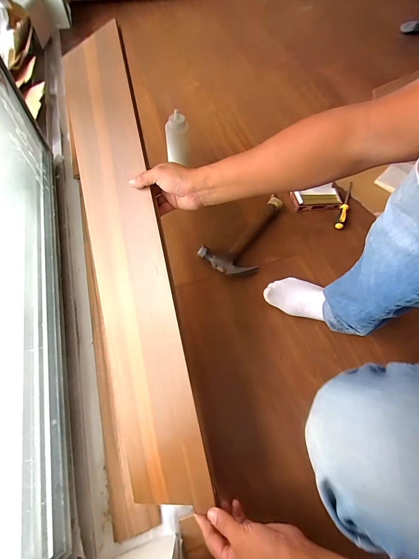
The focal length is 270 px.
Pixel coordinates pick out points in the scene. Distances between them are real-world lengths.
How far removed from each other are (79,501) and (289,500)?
1.175ft

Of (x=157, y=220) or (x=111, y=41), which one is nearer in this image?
(x=157, y=220)

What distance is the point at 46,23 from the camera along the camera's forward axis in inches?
39.75

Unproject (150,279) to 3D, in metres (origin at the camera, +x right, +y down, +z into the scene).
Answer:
(-0.101, -0.001, 0.465)

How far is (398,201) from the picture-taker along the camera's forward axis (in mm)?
291

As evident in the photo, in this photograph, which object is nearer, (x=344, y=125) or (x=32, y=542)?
(x=344, y=125)

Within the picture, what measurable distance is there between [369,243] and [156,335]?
0.362 metres

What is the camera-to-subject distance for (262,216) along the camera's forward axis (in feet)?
2.408

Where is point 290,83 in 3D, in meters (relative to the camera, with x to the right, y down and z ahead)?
(0.291, -0.700, 0.954)

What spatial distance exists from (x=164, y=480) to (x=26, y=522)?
211 millimetres

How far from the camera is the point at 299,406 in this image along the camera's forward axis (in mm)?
546

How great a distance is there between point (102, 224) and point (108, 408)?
36.1 cm

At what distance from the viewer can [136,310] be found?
468 mm

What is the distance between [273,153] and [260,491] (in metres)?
0.568

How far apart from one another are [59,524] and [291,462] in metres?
0.394

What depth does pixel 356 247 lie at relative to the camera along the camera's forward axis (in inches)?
28.32

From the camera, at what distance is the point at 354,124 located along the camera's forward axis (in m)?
0.339

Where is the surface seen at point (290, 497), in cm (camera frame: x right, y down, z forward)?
(14.3, 38.2, 48.2)

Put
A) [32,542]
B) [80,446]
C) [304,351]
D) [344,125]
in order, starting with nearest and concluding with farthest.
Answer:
[344,125]
[32,542]
[80,446]
[304,351]

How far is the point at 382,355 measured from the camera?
60.0 cm

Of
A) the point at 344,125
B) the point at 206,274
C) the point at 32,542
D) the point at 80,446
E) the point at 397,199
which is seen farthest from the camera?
the point at 206,274

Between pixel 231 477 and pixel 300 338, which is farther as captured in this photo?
pixel 300 338

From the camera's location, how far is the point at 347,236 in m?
0.744
